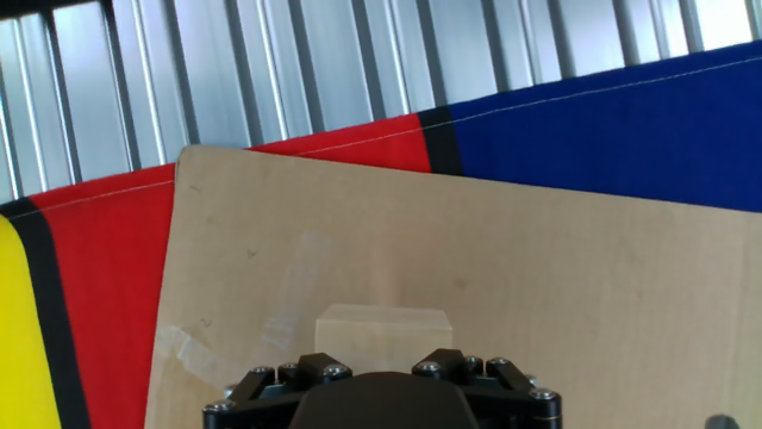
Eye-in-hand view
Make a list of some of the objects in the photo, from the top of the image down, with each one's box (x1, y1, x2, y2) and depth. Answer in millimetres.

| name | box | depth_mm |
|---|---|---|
| corrugated metal sheet | [0, 0, 762, 201] | 345 |
| multicolored fabric sheet | [0, 43, 762, 429] | 342 |

